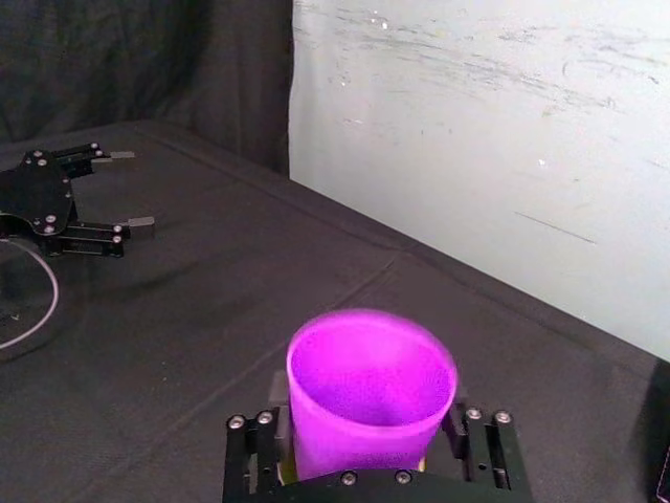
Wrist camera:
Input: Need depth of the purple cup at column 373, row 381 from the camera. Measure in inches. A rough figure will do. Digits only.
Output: 7
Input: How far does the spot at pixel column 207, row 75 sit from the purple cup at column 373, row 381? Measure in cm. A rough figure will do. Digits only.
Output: 76
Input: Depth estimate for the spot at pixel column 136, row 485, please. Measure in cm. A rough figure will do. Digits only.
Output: 24
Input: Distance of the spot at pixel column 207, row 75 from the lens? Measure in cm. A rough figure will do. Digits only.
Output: 77
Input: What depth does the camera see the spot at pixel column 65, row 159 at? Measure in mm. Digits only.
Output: 330
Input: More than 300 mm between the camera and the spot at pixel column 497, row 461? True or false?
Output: False
